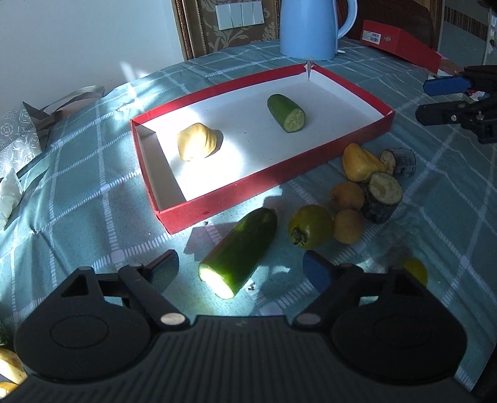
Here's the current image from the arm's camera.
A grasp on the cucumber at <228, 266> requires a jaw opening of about 3.0 cm.
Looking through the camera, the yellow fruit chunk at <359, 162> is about 20.1 cm away.
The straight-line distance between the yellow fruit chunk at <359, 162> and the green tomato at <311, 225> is 9.2 cm.
